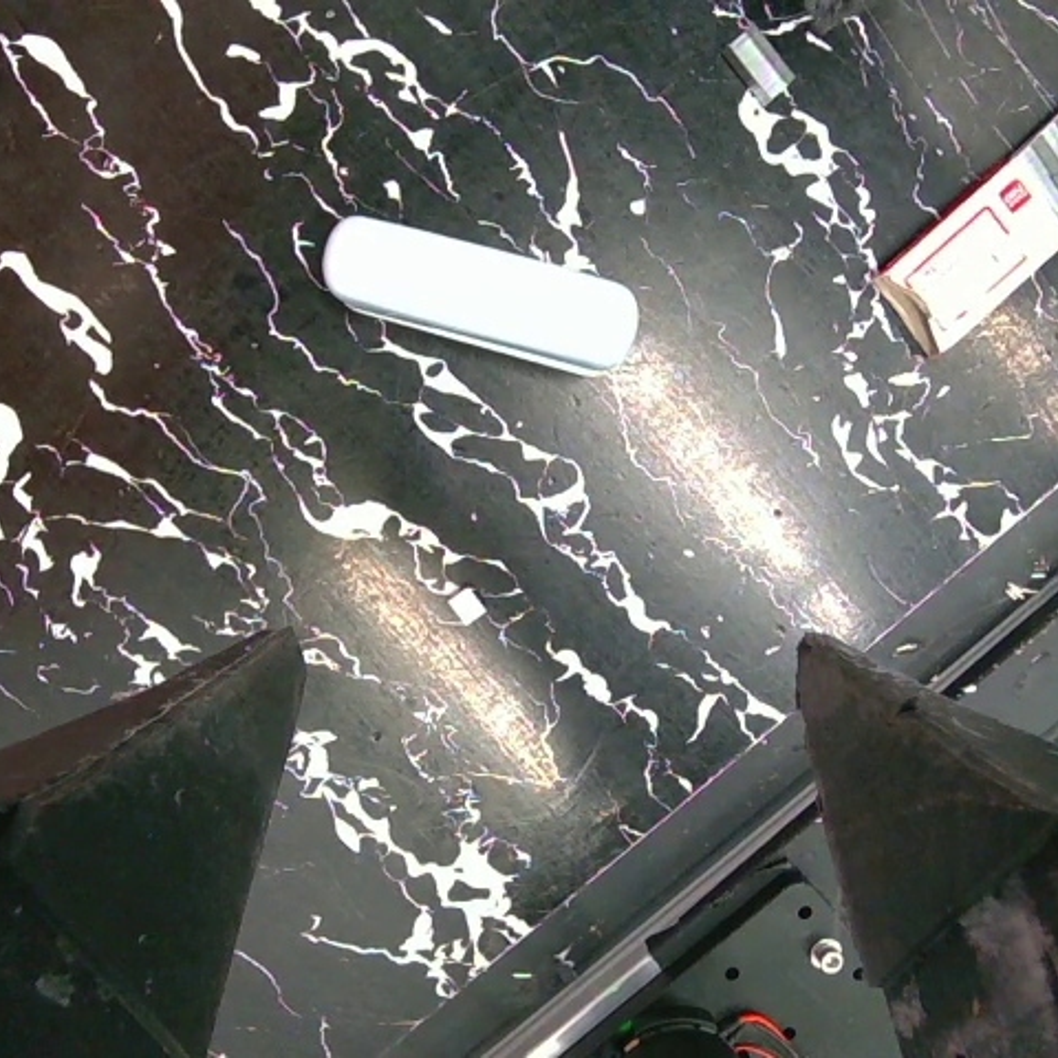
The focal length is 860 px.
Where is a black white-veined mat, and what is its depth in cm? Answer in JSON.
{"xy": [111, 441], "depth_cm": 31.4}
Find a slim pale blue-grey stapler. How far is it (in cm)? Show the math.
Position in the image: (479, 294)
Opposite edges: (326, 252), (633, 338)
Apparent size = sqrt((633 - 326)^2 + (338 - 252)^2) = 319 px
True size: about 10.4 cm
Distance = focal length * true size / apparent size = 860 * 10.4 / 319 = 28.0 cm
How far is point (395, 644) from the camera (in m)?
0.34
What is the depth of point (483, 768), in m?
0.35
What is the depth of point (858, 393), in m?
0.34
